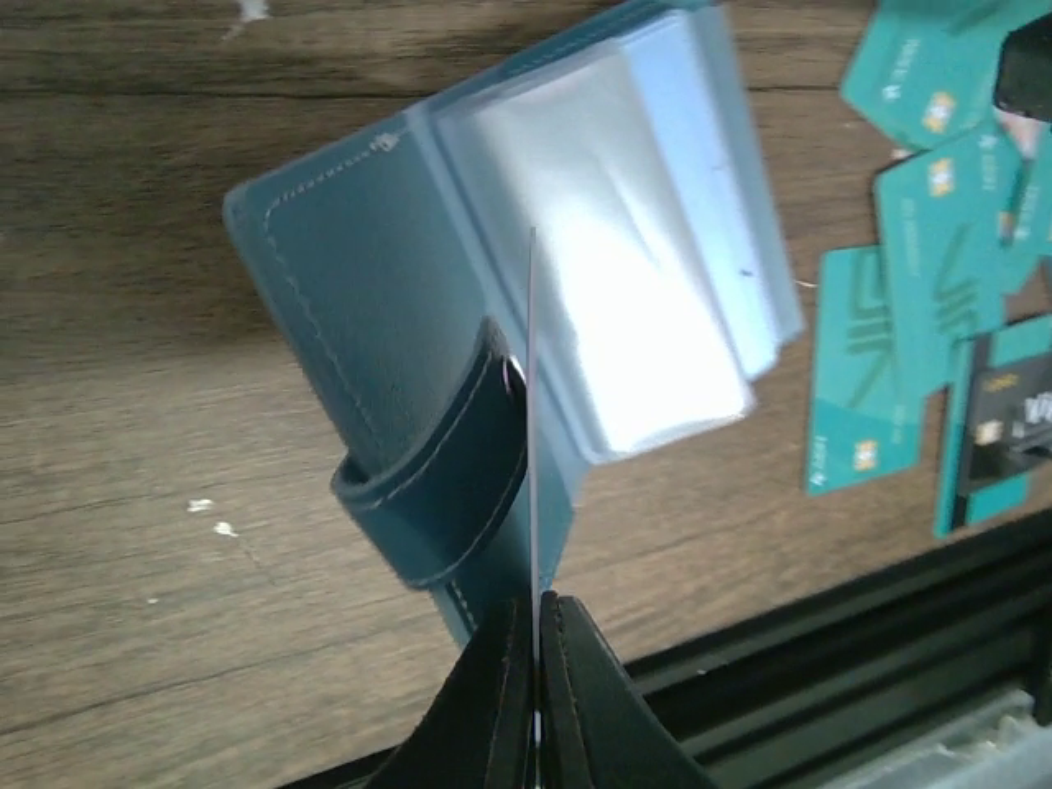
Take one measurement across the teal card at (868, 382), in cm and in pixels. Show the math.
Physical size ≈ 8.5 cm
Edges: (863, 480), (876, 247)
Size in the image = √((876 - 863)² + (480 - 247)²) = 233 px
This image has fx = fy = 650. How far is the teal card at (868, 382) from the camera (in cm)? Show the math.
Distance = focal length · physical size / size in the image = 650 · 8.5 / 233 = 23.7 cm
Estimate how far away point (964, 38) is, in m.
0.196
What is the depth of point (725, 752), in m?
0.250
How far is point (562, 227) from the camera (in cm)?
14.1
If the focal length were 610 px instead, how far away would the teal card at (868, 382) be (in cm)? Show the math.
Distance = focal length · physical size / size in the image = 610 · 8.5 / 233 = 22.3 cm
